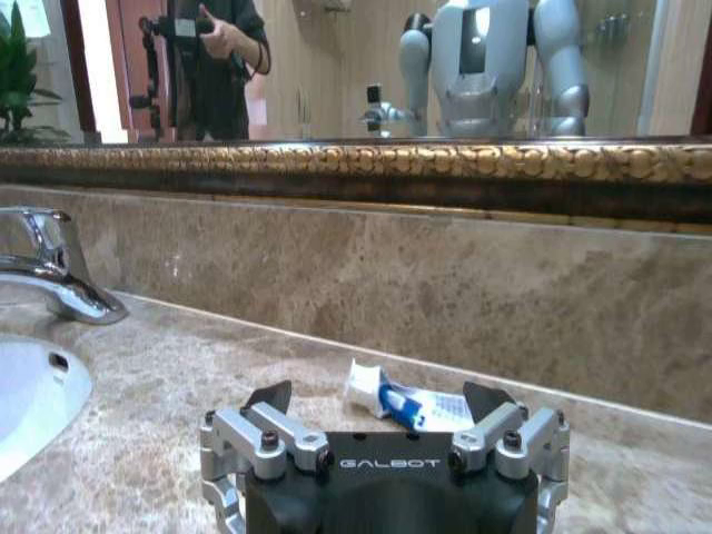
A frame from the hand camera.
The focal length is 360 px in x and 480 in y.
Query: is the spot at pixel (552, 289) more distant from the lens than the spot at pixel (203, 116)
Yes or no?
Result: No
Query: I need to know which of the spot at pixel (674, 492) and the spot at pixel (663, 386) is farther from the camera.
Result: The spot at pixel (663, 386)
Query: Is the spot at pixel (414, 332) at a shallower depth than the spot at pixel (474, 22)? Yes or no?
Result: Yes
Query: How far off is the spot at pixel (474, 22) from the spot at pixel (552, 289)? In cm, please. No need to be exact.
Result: 94 cm
